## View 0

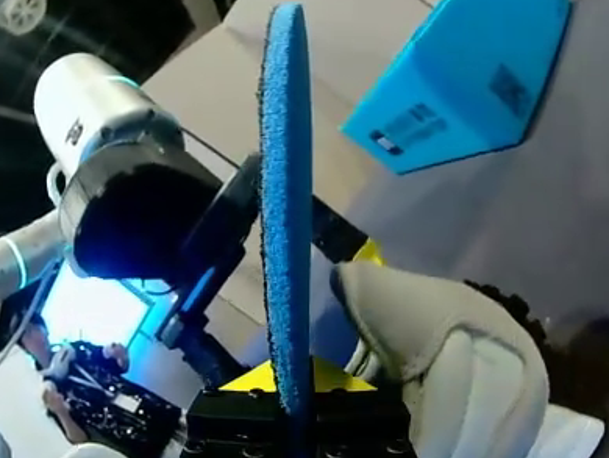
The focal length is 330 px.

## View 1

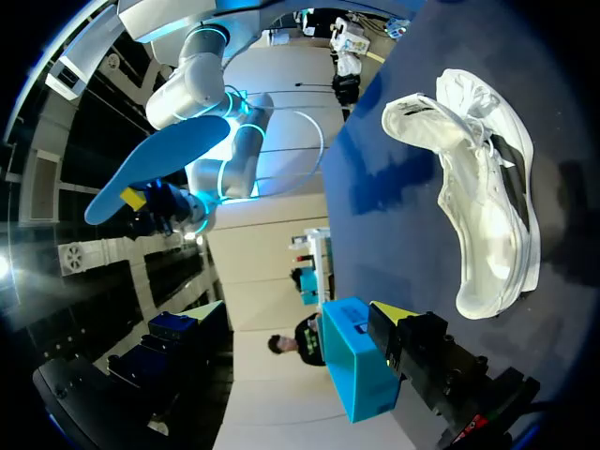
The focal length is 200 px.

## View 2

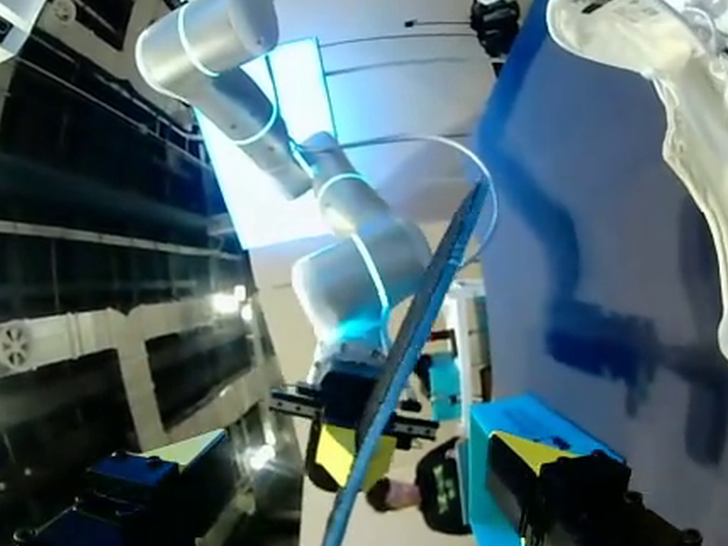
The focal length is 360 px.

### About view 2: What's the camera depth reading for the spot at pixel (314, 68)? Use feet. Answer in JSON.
{"value_ft": 4.7}

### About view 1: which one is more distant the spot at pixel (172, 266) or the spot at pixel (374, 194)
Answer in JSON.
{"value": "spot at pixel (172, 266)"}

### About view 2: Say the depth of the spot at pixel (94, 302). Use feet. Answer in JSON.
{"value_ft": 10.7}

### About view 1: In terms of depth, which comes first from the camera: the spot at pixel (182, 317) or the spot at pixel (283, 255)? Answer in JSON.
{"value": "spot at pixel (182, 317)"}

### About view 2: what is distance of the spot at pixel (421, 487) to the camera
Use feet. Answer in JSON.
{"value_ft": 5.2}

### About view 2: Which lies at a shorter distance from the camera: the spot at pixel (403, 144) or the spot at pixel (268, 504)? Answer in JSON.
{"value": "spot at pixel (403, 144)"}

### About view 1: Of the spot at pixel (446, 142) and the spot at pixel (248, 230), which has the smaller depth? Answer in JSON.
{"value": "spot at pixel (446, 142)"}

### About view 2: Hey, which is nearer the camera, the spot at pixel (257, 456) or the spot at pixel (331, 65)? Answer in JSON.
{"value": "spot at pixel (331, 65)"}

